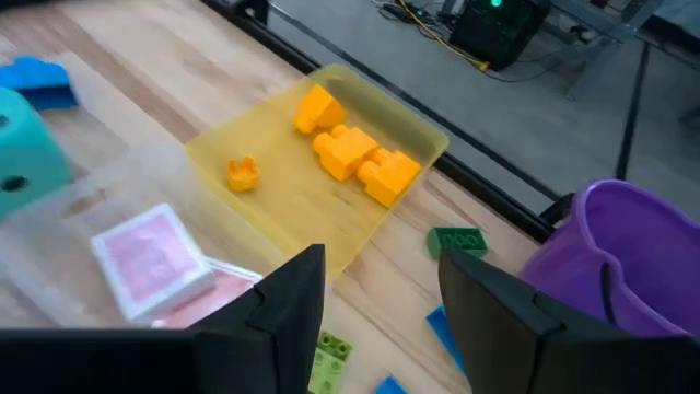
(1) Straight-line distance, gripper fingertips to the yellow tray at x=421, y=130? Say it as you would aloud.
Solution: thirty-eight centimetres
